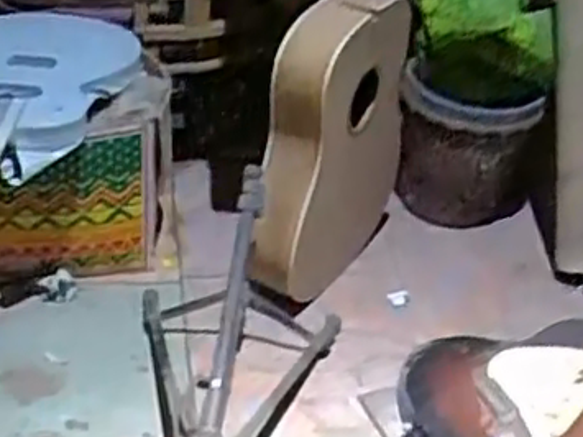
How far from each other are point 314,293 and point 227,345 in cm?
21.0

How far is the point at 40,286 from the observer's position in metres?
1.577

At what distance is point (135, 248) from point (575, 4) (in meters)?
0.868

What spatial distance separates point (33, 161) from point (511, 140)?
0.871m

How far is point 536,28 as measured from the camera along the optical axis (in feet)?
5.613

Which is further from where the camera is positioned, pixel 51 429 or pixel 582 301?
pixel 582 301

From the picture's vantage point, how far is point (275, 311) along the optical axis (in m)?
1.569

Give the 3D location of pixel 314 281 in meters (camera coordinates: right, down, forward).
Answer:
(0.038, 0.106, 1.633)

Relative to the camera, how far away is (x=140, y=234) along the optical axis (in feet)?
5.417

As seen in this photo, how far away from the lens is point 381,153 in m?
1.681

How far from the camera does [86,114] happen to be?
1485mm

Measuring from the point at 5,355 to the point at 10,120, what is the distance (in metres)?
0.363

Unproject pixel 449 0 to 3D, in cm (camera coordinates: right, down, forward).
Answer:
(27.4, -38.1, 173.0)

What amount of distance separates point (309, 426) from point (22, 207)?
565 millimetres

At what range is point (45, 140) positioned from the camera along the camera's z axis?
140.2cm

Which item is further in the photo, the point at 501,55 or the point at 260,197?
the point at 501,55

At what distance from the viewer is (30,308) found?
5.086 feet

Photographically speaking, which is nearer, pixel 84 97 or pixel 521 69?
pixel 84 97

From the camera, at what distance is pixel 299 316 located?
159.9 cm

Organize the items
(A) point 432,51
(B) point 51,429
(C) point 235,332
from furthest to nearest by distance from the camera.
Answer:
(A) point 432,51
(C) point 235,332
(B) point 51,429

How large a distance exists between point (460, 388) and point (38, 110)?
75.0cm

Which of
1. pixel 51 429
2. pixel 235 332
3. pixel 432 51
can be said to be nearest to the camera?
pixel 51 429

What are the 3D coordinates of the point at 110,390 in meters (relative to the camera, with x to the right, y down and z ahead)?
(-0.275, 0.262, 1.447)
